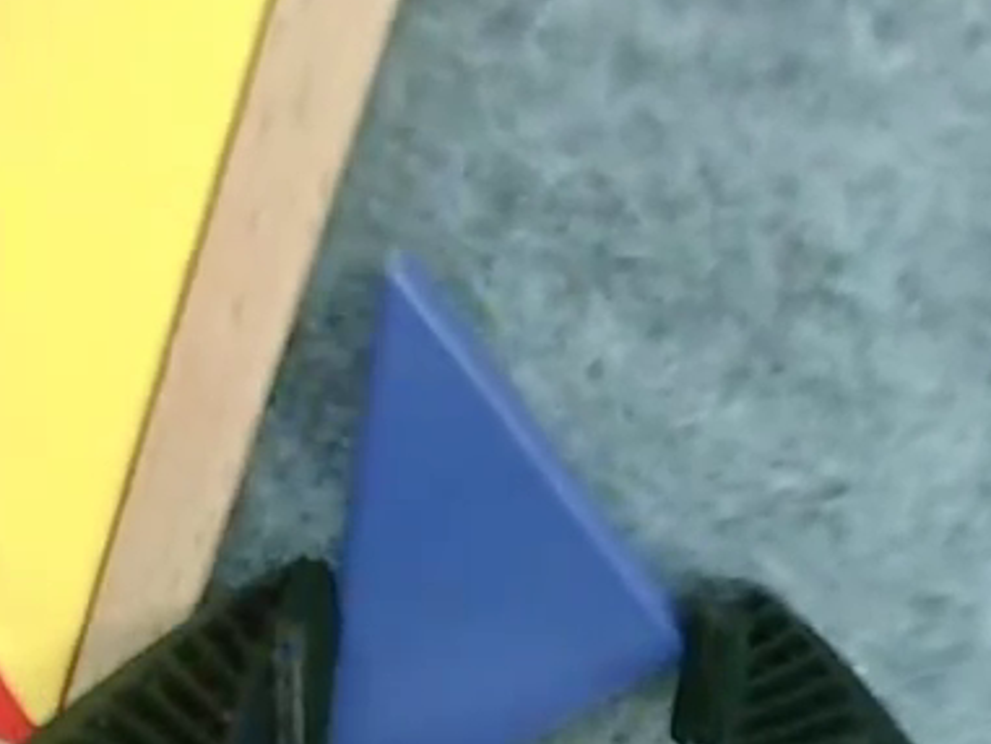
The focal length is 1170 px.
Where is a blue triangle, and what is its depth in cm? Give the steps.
Position in the image: (498, 610)
Edges: (345, 553), (667, 598)
Size in pixels = sqrt((667 - 345)^2 + (598 - 553)^2) = 325 px
Real size ≈ 3.2 cm
Distance from the camera = focal length * real size / size in pixels = 1170 * 3.2 / 325 = 11.5 cm
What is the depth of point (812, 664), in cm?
10.2
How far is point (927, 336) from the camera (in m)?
0.11
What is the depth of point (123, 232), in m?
0.10
